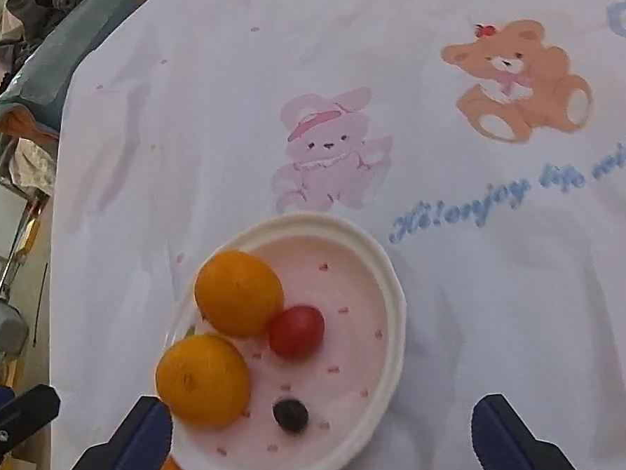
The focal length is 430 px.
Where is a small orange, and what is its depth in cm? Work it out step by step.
Pixel: (239, 294)
Opposite edges: (211, 325), (263, 261)
Apparent size = sqrt((263 - 211)^2 + (325 - 261)^2) = 82 px
Actual size: about 5.4 cm
Distance from the camera = focal length * actual size / apparent size = 430 * 5.4 / 82 = 28.3 cm
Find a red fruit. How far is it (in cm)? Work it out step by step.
Pixel: (297, 329)
Opposite edges: (269, 332), (324, 332)
Apparent size = 324 - 269 = 55 px
Actual size: about 3.5 cm
Distance from the camera = focal length * actual size / apparent size = 430 * 3.5 / 55 = 27.4 cm
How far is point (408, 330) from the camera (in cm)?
25.0
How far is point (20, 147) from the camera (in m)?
0.722
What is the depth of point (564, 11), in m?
0.273
